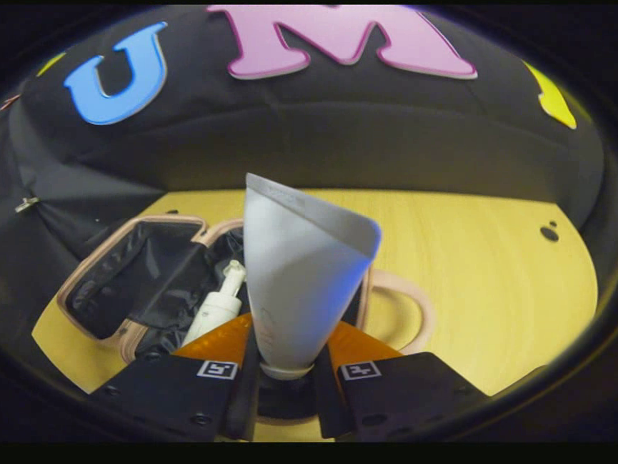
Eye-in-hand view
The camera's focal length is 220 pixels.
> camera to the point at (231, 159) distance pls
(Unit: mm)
About 409 millimetres.
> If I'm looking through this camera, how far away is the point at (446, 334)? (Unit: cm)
About 18.2 centimetres.
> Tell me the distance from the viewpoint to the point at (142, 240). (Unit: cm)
About 32.4 centimetres.
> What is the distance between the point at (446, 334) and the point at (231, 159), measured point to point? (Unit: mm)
About 504 millimetres.
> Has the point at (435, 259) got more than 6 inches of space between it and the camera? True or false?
True.
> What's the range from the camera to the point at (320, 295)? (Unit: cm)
About 6.5 centimetres.
